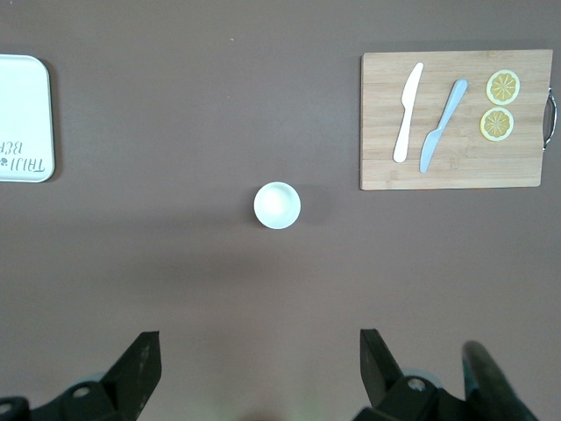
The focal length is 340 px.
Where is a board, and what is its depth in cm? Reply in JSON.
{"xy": [456, 120], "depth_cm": 60.8}
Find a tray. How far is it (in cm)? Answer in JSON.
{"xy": [24, 118], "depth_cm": 60.4}
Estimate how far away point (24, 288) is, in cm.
65.6
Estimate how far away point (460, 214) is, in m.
0.641
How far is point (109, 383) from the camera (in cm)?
11.3
